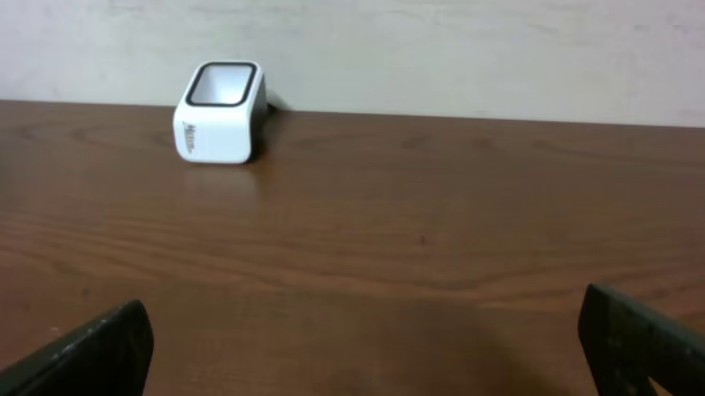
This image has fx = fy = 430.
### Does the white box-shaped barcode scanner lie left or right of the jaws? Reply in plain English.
Should be left.

